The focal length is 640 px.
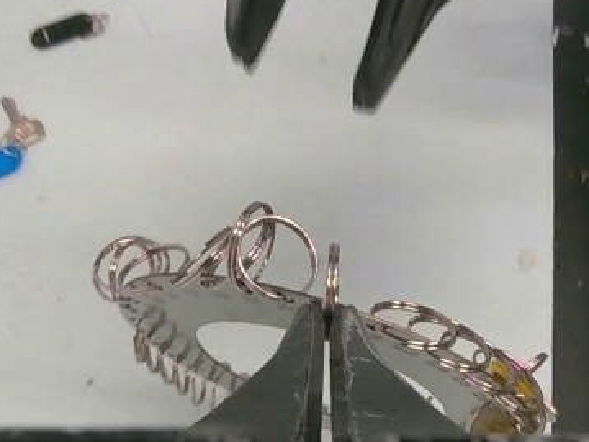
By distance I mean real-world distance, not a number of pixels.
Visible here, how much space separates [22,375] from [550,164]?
339 millimetres

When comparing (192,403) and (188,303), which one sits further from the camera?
(192,403)

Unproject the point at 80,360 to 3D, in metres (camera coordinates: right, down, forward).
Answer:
(-0.117, 0.077, 0.356)

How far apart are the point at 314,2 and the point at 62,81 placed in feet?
0.641

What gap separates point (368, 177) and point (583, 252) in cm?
13.8

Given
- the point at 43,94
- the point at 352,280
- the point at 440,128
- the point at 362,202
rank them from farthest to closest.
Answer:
the point at 43,94 > the point at 440,128 > the point at 362,202 > the point at 352,280

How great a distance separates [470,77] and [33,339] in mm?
328

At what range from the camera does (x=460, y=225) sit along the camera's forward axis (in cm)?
38.2

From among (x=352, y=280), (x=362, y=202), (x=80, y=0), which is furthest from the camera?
(x=80, y=0)

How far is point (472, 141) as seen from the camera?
16.36 inches

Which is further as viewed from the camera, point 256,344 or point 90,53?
point 90,53

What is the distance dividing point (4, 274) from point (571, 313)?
334 mm

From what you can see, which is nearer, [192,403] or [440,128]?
[192,403]

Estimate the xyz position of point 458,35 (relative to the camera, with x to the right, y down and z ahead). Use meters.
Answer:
(0.121, -0.136, 0.467)

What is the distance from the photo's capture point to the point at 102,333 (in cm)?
36.5

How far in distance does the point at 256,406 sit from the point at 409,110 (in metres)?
0.369

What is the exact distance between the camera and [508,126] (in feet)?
1.379

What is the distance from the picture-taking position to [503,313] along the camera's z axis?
350mm

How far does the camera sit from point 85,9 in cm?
51.4

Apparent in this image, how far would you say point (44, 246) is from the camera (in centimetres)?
40.0

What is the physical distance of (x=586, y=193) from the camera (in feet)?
1.305

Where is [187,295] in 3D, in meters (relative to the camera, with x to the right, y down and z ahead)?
(-0.030, 0.021, 0.180)

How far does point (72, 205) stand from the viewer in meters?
0.415
